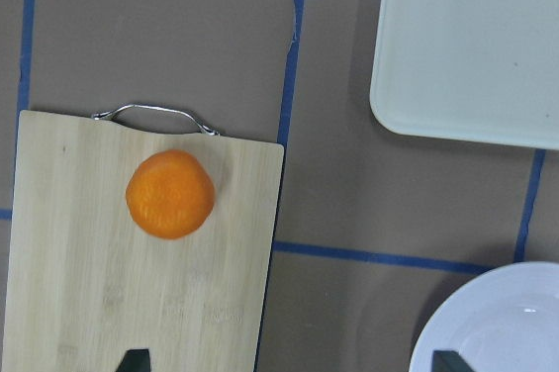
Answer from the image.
1. Could you tell me the width of the orange? Tell me briefly.
6.8 centimetres, roughly.
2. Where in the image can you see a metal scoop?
I can't see the metal scoop here.
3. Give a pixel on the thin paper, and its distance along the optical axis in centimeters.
No thin paper in view, so I can't say.
